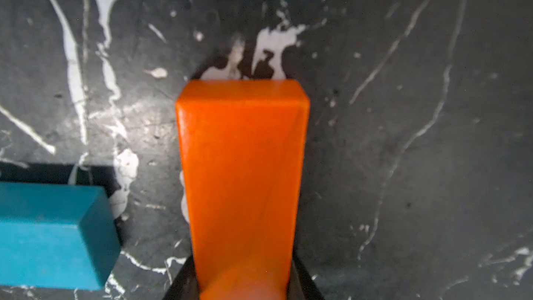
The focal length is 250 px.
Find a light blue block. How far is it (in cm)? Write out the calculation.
Location: (10, 234)
Edge pixels: (5, 284), (10, 183)
Span in pixels = sqrt((10 - 5)^2 + (284 - 183)^2) = 101 px
Physical span ≈ 3.1 cm
Distance = focal length * physical span / span in pixels = 250 * 3.1 / 101 = 7.7 cm
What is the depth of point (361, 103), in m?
0.07
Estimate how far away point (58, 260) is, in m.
0.07
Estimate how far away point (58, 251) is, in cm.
7.3
